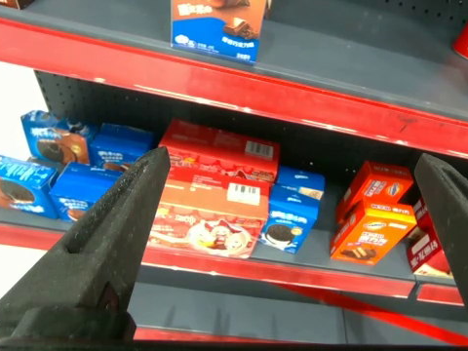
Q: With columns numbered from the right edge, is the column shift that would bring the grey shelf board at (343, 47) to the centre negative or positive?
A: Positive
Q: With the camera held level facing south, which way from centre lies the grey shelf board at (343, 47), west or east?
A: West
